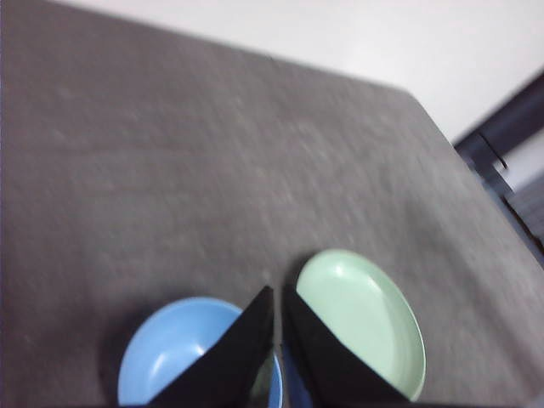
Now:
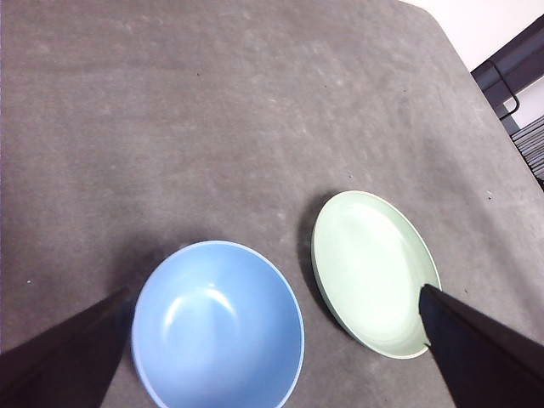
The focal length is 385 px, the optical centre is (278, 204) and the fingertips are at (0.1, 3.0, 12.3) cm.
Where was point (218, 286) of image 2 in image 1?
[202, 343]
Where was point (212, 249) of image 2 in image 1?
[197, 307]
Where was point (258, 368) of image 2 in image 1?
out of view
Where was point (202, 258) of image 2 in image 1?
[187, 316]
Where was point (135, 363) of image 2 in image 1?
out of view
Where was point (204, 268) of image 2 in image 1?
[189, 325]
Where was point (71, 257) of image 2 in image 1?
[67, 317]
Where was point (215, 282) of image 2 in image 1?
[199, 340]
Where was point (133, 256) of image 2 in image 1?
[123, 314]
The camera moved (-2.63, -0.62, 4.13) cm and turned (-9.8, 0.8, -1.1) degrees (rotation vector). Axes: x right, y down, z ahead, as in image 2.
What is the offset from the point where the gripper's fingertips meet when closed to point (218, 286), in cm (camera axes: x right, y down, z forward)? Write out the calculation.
In image 1: (202, 343)
Lens distortion: small
With the camera's turn undone = (202, 343) rotated by (9.8, -0.8, 1.1) degrees = (198, 271)
Parallax in x = 198 - 218 = -20 px
Pixels from centre = 198 - 278 = -80 px
Depth = (focal length * move right - pixels from centre * move ahead) / parallax = (385 * (-2.63) - (-80) * 4.13) / (-20) = (-1012.55 - (-330.4)) / (-20) = -682.15 / (-20) = 34.1 cm
Right of the camera = (x - centre x) * depth / focal length = (218 - 278) * 34.1 / 385 = -5.3 cm
Down from the camera = (y - centre y) * depth / focal length = (286 - 204) * 34.1 / 385 = 7.3 cm
Offset = (right, down, depth) - fingertips = (-5.3, 7.3, 34.1) - (0.1, 3.0, 12.3) = (-5.4, 4.3, 21.8) cm
If I closed now, would that point be between the fingertips? no
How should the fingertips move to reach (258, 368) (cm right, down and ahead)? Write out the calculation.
In image 1: out of view, so can't triangulate
Depth by eye: about 31.7 cm
Right of the camera = (x - centre x) * depth / focal length = (258 - 278) * 31.7 / 385 = -1.6 cm
Down from the camera = (y - centre y) * depth / focal length = (368 - 204) * 31.7 / 385 = 13.5 cm
Offset = (right, down, depth) - fingertips = (-1.6, 13.5, 31.7) - (0.1, 3.0, 12.3) = (-1.7, 10.5, 19.4) cm
If I closed now, would that point be between the fingertips? no
